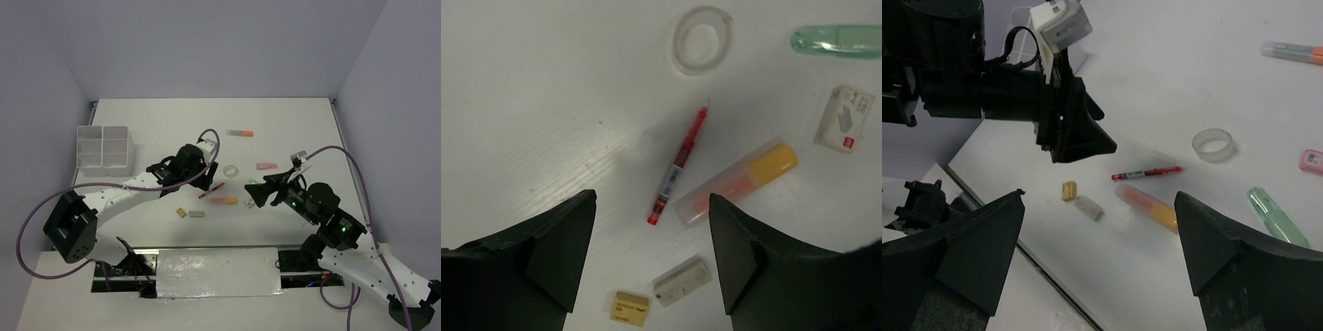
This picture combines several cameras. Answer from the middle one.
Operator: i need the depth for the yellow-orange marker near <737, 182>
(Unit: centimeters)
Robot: 23.8 cm.
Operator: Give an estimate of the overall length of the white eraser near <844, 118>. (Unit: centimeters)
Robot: 5.5 cm.
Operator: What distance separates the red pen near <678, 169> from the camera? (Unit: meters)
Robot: 0.241 m.
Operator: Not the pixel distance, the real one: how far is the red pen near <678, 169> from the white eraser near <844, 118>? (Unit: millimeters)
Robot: 153 mm.
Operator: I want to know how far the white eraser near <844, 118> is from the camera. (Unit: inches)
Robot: 9.3 in.
